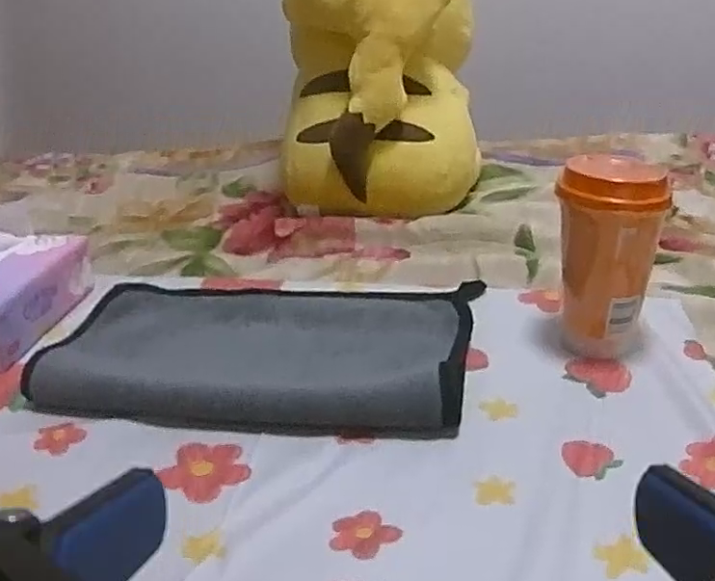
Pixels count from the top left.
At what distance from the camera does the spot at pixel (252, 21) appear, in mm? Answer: About 1732 mm.
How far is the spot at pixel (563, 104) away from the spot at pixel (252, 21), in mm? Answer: About 818 mm.
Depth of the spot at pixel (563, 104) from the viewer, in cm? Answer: About 170.9 cm.
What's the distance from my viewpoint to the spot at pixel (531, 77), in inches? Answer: About 66.7 in.
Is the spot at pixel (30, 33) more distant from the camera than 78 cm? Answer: Yes.
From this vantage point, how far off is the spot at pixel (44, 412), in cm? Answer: About 45.1 cm.
